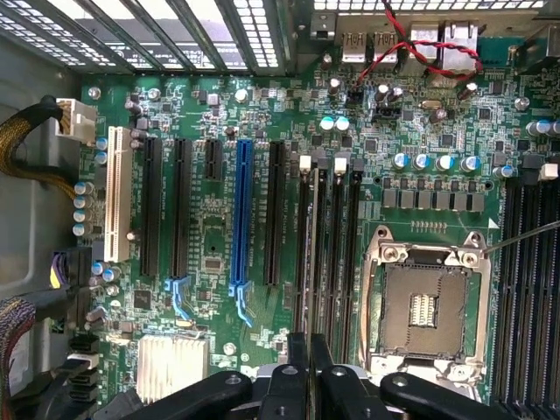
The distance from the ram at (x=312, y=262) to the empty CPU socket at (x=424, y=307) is 7.5 cm.
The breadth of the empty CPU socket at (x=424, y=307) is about 4.8 cm.
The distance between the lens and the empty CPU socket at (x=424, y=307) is 21.4 cm.
